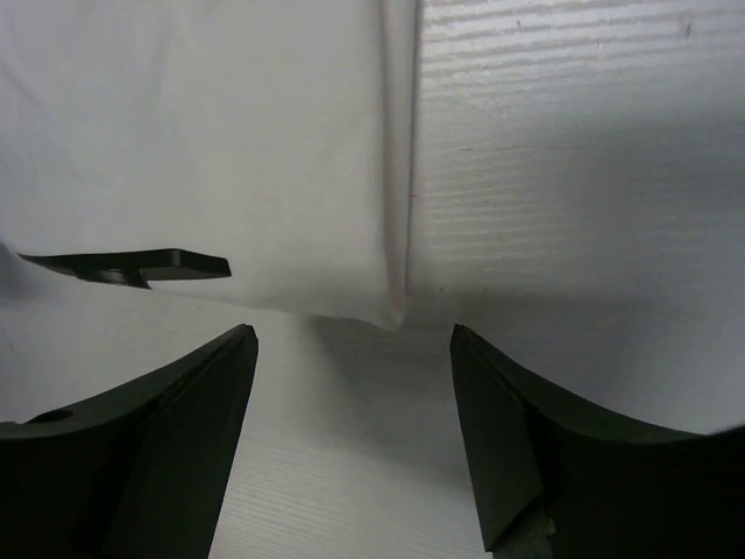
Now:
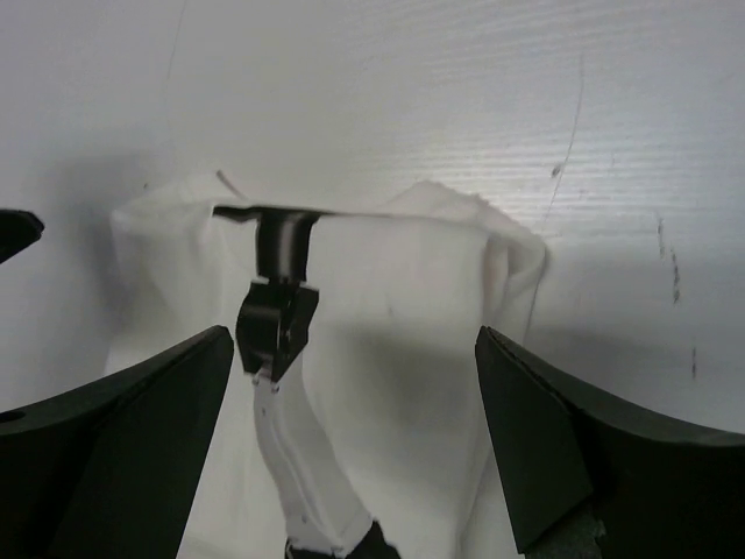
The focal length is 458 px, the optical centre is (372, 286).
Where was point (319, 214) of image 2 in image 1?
out of view
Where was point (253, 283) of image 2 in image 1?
out of view
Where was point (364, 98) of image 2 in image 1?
out of view
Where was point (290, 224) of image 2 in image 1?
out of view
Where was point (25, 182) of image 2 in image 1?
out of view
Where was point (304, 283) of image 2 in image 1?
out of view
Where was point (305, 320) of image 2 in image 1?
out of view
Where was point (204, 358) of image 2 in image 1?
on the gripper
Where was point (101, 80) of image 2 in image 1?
out of view
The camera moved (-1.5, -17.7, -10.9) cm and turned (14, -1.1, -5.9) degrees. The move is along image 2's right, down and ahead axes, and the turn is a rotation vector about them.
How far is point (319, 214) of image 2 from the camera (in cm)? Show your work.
Same point in image 1: out of view, so can't triangulate
Estimated depth: about 23.4 cm
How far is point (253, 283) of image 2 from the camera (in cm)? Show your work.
Same point in image 1: out of view, so can't triangulate
Estimated depth: about 25.7 cm
